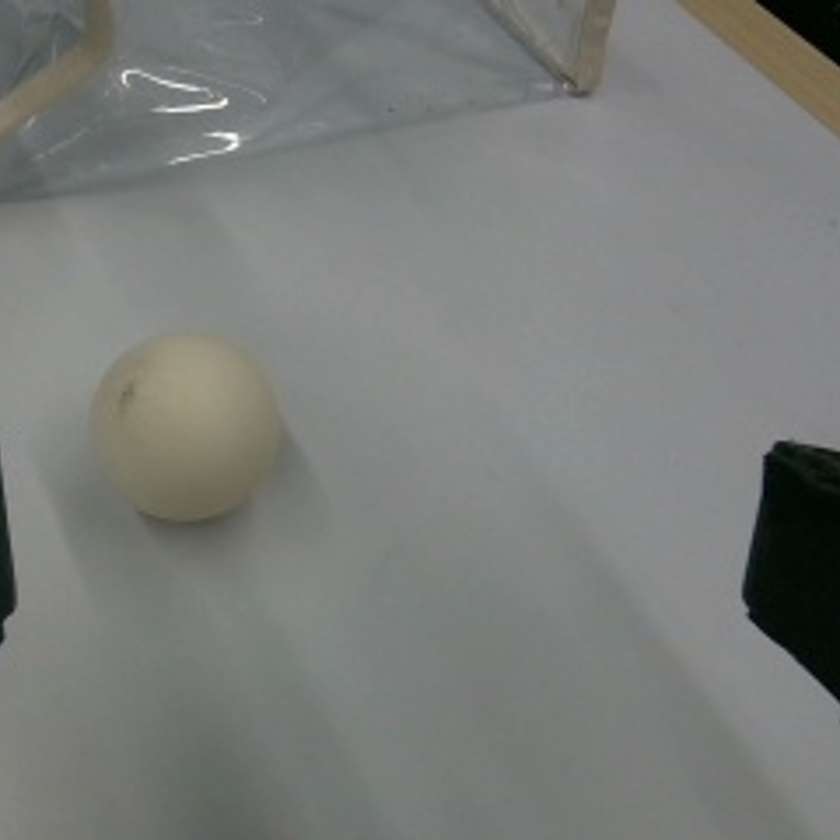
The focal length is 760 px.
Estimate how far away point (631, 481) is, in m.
0.196
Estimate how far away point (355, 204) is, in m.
0.239
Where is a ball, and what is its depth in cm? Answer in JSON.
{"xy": [187, 425], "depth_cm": 14.3}
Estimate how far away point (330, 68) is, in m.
0.279
